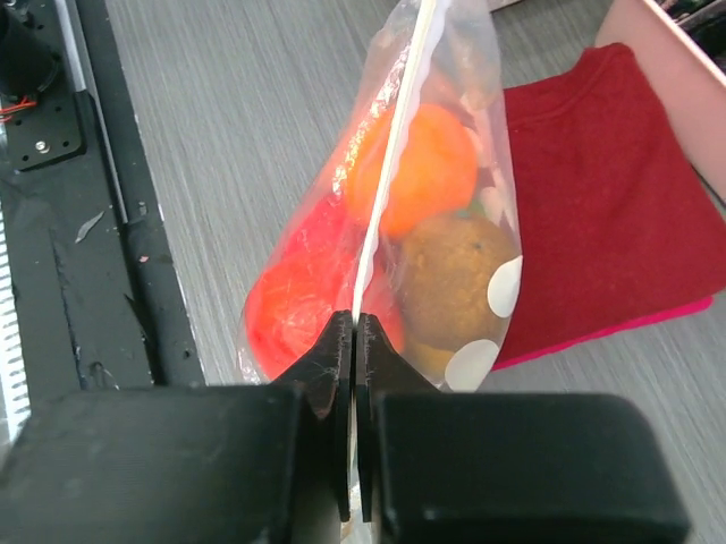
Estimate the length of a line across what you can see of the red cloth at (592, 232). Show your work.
Real span ≈ 21.8 cm
Endpoints: (548, 80), (621, 329)
Span in the image = √((621 - 548)² + (329 - 80)²) = 259 px
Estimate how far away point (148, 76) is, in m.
0.437
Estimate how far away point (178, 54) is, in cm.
44.0
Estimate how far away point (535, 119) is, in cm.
37.1
